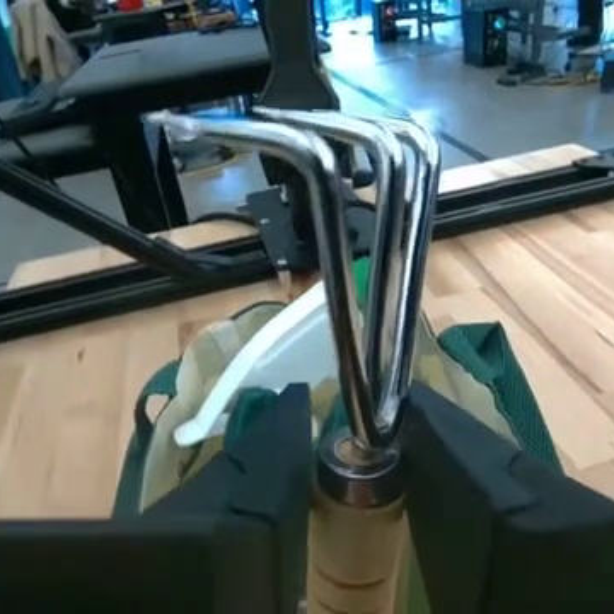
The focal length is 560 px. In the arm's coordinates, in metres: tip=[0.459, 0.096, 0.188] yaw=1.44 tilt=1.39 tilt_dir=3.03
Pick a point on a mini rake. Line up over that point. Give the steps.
Mini rake: at (336, 256)
Where the gripper would land: (356, 401)
Offset right in the image ≈ 0.000 m
Offset up in the image ≈ -0.007 m, after correcting for the viewing angle (in raw pixels, the point is above the landing spot)
Image right, in the arm's axes = (cos(yaw), sin(yaw)) = (cos(1.44), sin(1.44)) = (0.130, 0.991)
Image up, in the arm's axes = (-sin(yaw), cos(yaw)) = (-0.991, 0.130)
Move = offset right × image right + offset up × image up = 0.000 × (0.130, 0.991) + (-0.007) × (-0.991, 0.130) = (0.007, -0.001) m
Target = tip + move = (0.459, 0.096) + (0.007, -0.001) = (0.466, 0.095) m
Distance to move = √(0.007² + (-0.001)²) = 0.007 m
Already lined up (within 0.02 m)? 0.007 < 0.02, so yes
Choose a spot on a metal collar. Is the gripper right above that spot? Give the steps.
Metal collar: at (359, 486)
Where the gripper would land: (356, 401)
Offset right in the image ≈ -0.001 m
Offset up in the image ≈ -0.021 m
Image right, in the arm's axes = (cos(yaw), sin(yaw)) = (cos(1.44), sin(1.44)) = (0.130, 0.991)
Image up, in the arm's axes = (-sin(yaw), cos(yaw)) = (-0.991, 0.130)
Move = offset right × image right + offset up × image up = -0.001 × (0.130, 0.991) + (-0.021) × (-0.991, 0.130) = (0.021, -0.004) m
Target = tip + move = (0.459, 0.096) + (0.021, -0.004) = (0.480, 0.092) m
Distance to move = √(0.021² + (-0.004)²) = 0.021 m
Lined up (within 0.02 m)? 0.021 ≥ 0.02, so no
